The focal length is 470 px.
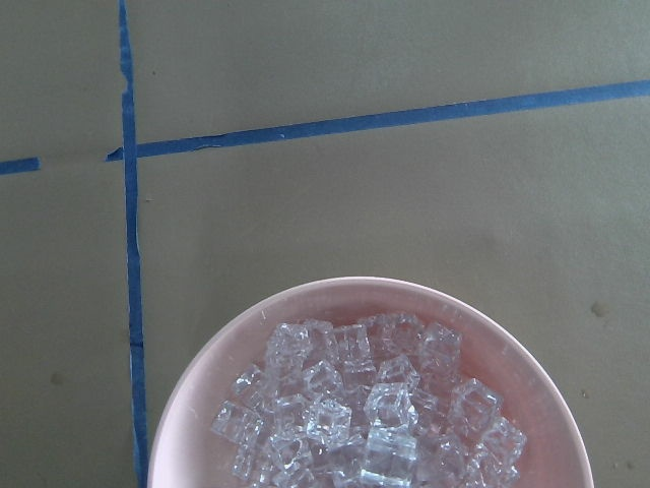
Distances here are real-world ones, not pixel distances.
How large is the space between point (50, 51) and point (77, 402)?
26.6 cm

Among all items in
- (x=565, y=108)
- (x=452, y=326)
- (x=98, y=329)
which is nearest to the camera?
(x=452, y=326)

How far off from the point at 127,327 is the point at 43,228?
0.10m

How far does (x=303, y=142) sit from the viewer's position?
33.4 cm

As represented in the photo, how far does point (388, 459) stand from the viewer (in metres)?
0.25

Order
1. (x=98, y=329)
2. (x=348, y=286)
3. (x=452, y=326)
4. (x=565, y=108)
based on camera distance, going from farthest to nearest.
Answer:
(x=98, y=329), (x=565, y=108), (x=452, y=326), (x=348, y=286)

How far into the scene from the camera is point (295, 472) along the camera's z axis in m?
0.27

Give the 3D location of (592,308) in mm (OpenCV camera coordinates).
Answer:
(173, 43, 304)

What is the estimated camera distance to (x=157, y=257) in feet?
1.11

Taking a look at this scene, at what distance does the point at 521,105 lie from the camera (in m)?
0.32

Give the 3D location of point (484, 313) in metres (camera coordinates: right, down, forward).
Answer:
(0.105, 0.047, 0.311)

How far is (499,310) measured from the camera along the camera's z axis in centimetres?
31.0

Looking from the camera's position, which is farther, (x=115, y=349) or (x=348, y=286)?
(x=115, y=349)

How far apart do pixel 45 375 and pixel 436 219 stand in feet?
0.99

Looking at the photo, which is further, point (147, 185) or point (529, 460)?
point (147, 185)

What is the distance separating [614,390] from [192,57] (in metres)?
0.37

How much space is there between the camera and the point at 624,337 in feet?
0.99

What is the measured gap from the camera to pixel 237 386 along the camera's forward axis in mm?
276

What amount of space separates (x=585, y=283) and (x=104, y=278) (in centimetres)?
33.2

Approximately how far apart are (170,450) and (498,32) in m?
0.33

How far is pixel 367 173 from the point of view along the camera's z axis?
0.33m

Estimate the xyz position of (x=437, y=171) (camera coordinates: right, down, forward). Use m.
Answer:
(0.076, -0.049, 0.323)

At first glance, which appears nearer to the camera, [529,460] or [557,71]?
[529,460]
